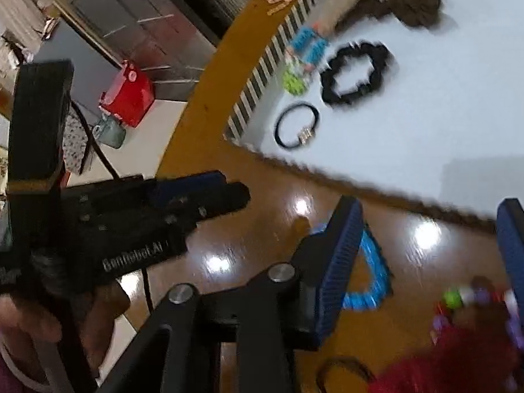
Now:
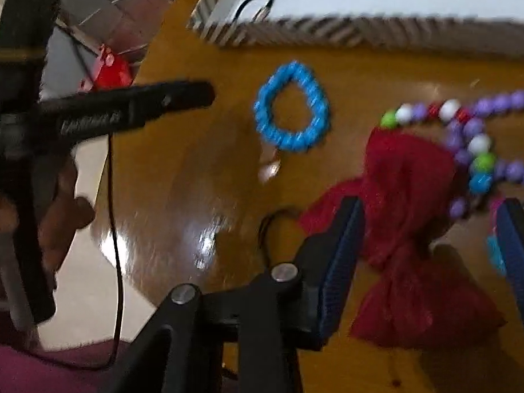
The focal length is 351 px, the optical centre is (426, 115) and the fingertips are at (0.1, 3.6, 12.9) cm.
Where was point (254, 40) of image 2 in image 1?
[299, 171]
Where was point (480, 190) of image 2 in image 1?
out of view
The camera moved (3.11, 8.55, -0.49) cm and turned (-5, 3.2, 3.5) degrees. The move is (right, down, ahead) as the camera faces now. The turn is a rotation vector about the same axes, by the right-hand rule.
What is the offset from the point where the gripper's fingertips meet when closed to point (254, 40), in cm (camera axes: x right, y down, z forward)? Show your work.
Match in image 1: (299, 171)
Lens distortion: too large to triangulate
Depth ≈ 25.0 cm
Right of the camera ≈ -13.7 cm
Down from the camera ≈ -5.9 cm
From the fingertips = (right, down, depth) − fingertips = (-13.7, -5.9, 25.0) − (0.1, 3.6, 12.9) = (-13.8, -9.5, 12.1) cm
Between the fingers? no
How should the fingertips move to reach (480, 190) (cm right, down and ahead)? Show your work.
Match in image 1: out of view, so can't triangulate
Depth ≈ 15.9 cm
Right of the camera = (x − centre x) × depth / focal length = (480 − 426) × 15.9 / 351 = 2.4 cm
Down from the camera = (y − centre y) × depth / focal length = (190 − 115) × 15.9 / 351 = 3.4 cm
From the fingertips = (right, down, depth) − fingertips = (2.4, 3.4, 15.9) − (0.1, 3.6, 12.9) = (2.3, -0.2, 3.0) cm
Between the fingers? no
